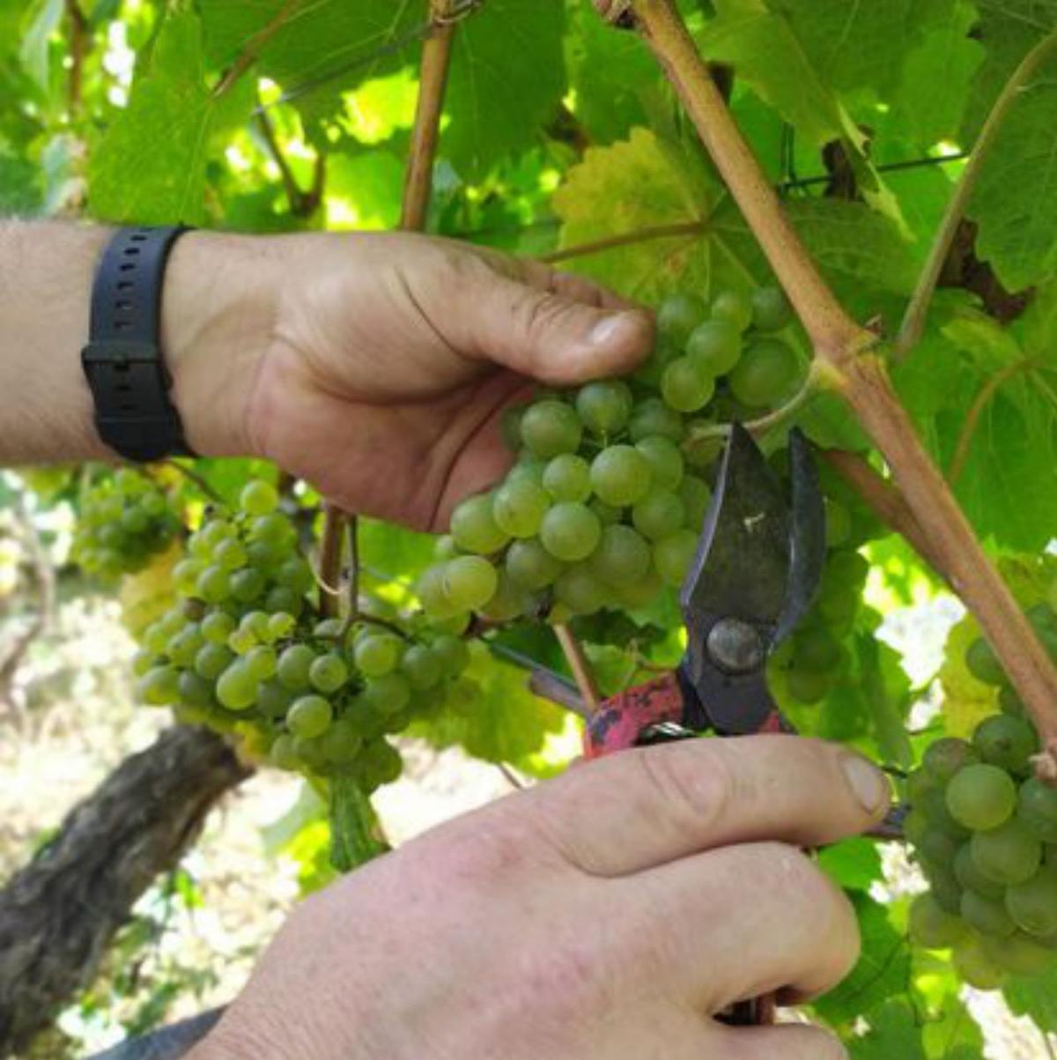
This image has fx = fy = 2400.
shallower of the bunch of green grapes @ (616, 473) and the surface at (257, 38): The bunch of green grapes @ (616, 473).
shallower of the pruning shears and the black watch strap: The pruning shears.
shallower of the surface at (457, 107) and the single green grape @ (1008, 854): The single green grape @ (1008, 854).
